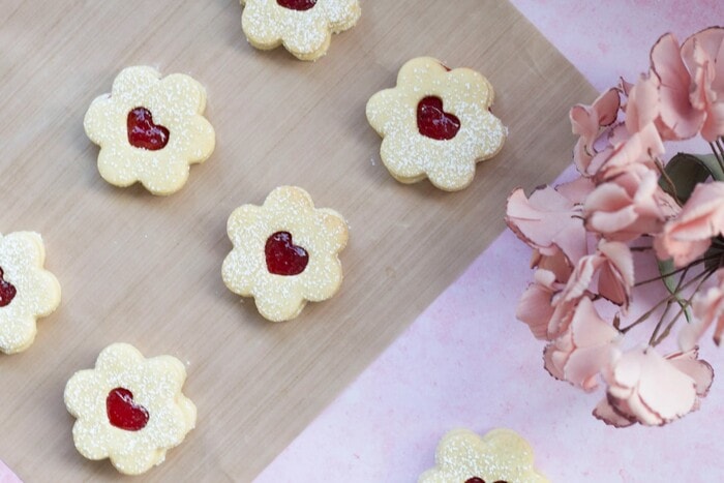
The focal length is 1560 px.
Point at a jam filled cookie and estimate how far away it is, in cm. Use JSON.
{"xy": [284, 252], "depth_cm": 69.7}
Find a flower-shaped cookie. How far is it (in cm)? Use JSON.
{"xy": [435, 124], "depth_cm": 70.0}
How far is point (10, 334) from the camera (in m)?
0.694
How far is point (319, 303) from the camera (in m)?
0.701
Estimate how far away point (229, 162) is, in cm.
70.6
